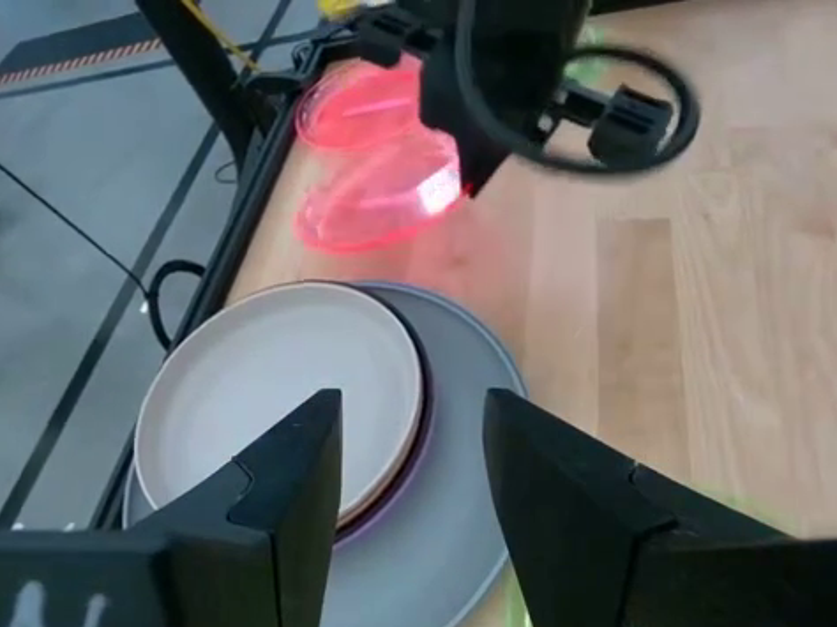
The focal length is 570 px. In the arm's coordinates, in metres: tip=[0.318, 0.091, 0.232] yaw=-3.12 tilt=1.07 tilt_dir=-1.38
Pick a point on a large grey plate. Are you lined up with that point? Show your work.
Large grey plate: pixel (417, 566)
Going straight down, the gripper lands: below the picture
Error right in the picture ≈ -0.051 m
Error up in the picture ≈ 0.042 m
Picture right, in the arm's axes = (cos(yaw), sin(yaw)) = (cos(-3.12), sin(-3.12)) = (-1.000, -0.022)
Picture up, in the arm's axes = (-sin(yaw), cos(yaw)) = (0.022, -1.000)
Move = error right * picture right + error up * picture up = -0.051 * (-1.000, -0.022) + 0.042 * (0.022, -1.000) = (0.052, -0.041) m
New position = tip + move = (0.318, 0.091) + (0.052, -0.041) = (0.370, 0.050) m
Distance to move = sqrt(0.052^2 + (-0.041)^2) = 0.066 m
Lined up (within 0.02 m)? 0.066 >= 0.02, so no
